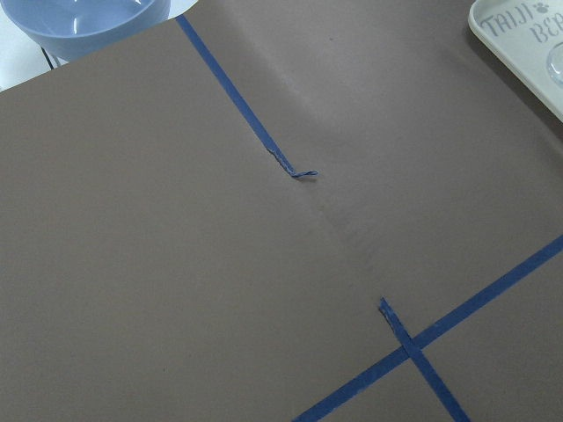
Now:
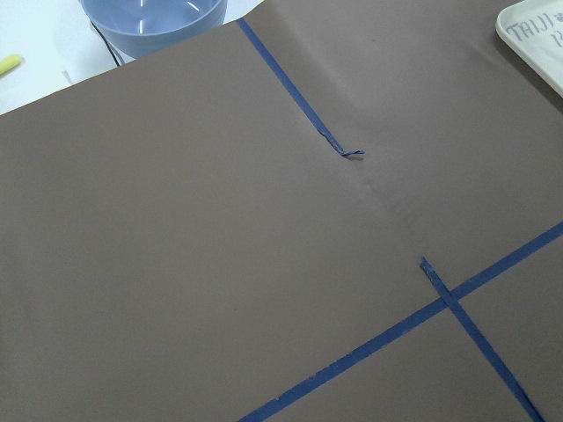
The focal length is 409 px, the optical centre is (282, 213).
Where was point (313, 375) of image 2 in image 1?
out of view
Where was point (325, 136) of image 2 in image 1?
[273, 154]
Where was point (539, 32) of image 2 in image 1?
[517, 26]
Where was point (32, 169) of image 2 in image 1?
out of view
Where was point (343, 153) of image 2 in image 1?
[293, 174]
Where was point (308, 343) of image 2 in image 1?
[248, 406]
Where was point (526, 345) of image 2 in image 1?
[498, 402]
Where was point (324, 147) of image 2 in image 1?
[272, 167]
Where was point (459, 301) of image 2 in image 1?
[423, 351]
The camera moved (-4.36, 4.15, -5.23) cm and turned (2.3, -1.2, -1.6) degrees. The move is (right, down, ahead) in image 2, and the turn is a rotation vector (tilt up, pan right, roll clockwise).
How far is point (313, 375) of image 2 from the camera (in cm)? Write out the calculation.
In image 1: out of view, so can't triangulate
Depth ≈ 32.9 cm
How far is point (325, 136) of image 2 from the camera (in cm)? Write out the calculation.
In image 1: (273, 154)
Lens distortion: small
Corrected for the turn = (273, 154) rotated by (-2.3, 1.2, 1.6) degrees = (283, 171)
Shift in x = 283 - 325 = -42 px
Pixels from centre = 283 - 282 = 1 px
Depth = (focal length × move right - pixels from centre × move ahead) / shift = (409 × (-4.36) - 1 × (-5.23)) / (-42) = (-1783.24 - (-5.23)) / (-42) = -1778.01 / (-42) = 42.3 cm
